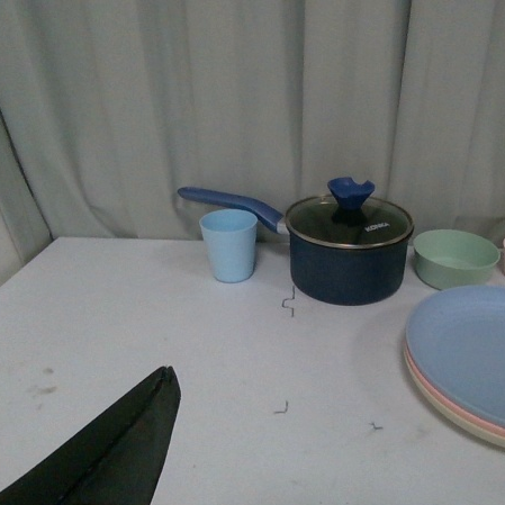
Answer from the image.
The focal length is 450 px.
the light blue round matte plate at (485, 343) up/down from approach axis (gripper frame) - down by 9.8 inches
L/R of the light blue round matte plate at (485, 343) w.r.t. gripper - right
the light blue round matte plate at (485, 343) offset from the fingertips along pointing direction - 12.6 inches
